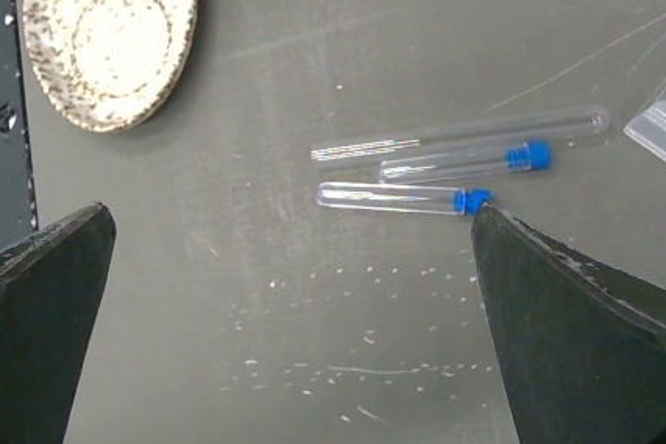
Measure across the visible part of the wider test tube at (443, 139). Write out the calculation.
Real size ≈ 15.2 cm
Opposite edges: (310, 156), (611, 119)
Size in the image = √((611 - 310)² + (156 - 119)²) = 303 px
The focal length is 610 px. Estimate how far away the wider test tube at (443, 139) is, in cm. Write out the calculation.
Depth = focal length · real size / size in the image = 610 · 15.2 / 303 = 30.6 cm
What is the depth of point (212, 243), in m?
0.33
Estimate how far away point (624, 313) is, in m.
0.08
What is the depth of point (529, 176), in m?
0.30
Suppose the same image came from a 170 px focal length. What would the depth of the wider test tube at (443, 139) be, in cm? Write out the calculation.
Depth = focal length · real size / size in the image = 170 · 15.2 / 303 = 8.5 cm
